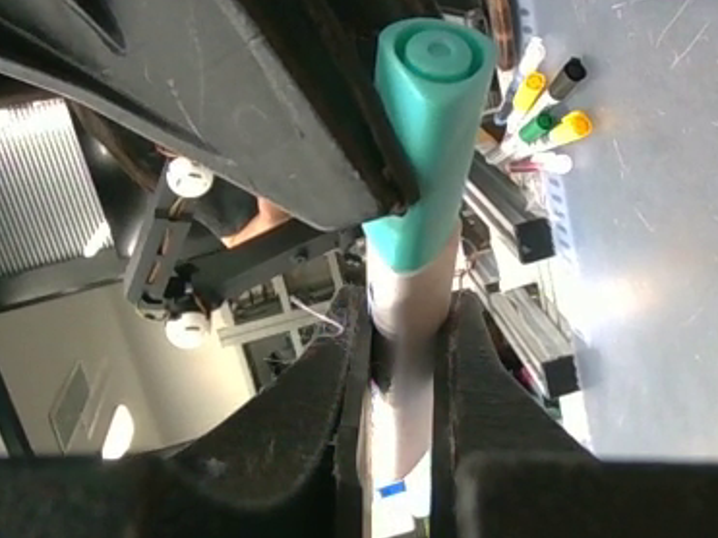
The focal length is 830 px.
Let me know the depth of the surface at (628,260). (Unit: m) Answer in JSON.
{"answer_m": 0.431}
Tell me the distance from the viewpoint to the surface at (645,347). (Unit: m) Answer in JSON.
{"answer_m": 0.441}
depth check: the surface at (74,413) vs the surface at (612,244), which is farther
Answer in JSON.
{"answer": "surface at (74,413)"}
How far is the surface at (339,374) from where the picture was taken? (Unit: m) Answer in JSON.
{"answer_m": 0.103}
